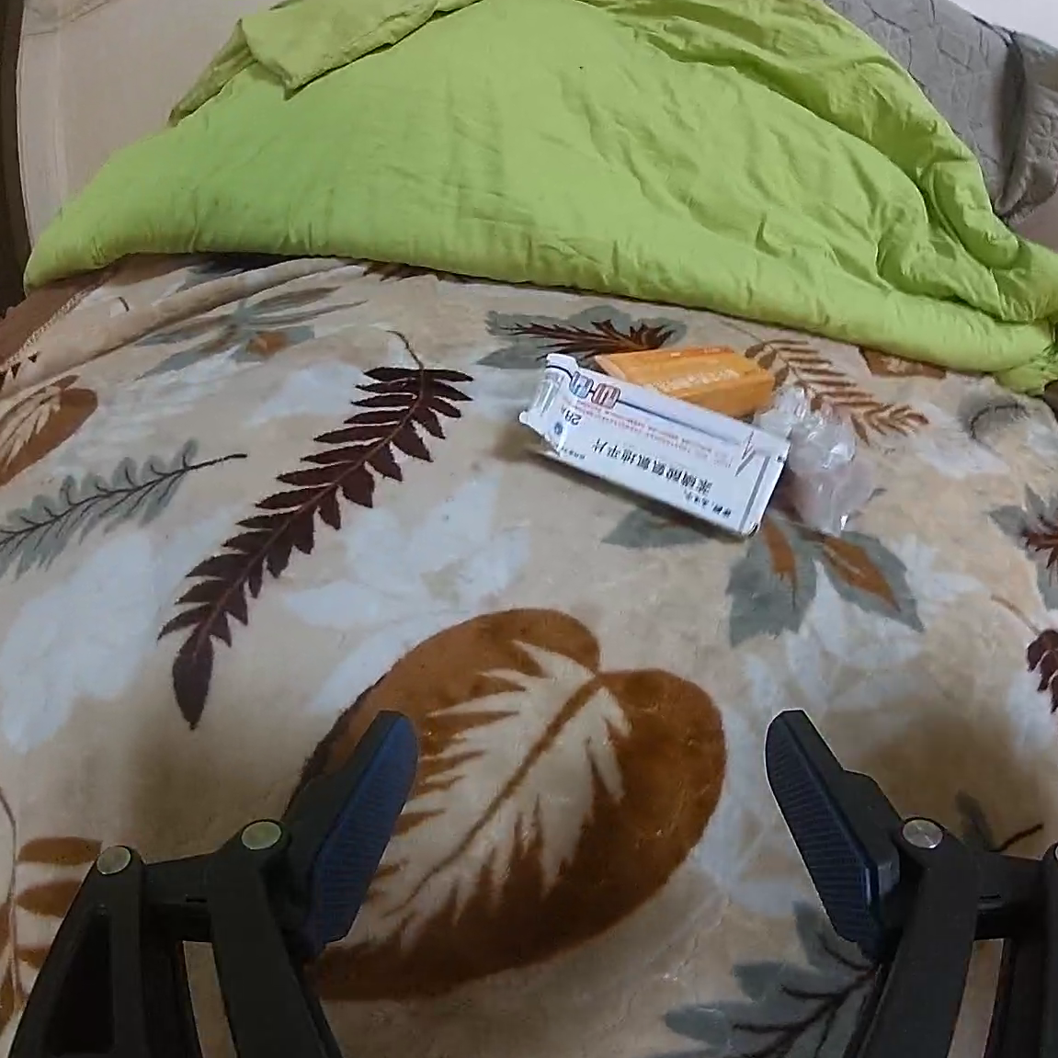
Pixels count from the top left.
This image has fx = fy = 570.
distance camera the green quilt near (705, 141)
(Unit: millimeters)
around 436 mm
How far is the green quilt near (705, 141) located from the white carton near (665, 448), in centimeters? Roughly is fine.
around 42 cm
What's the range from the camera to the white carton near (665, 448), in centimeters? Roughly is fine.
around 25 cm
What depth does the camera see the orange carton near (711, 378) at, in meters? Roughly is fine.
around 0.30 m
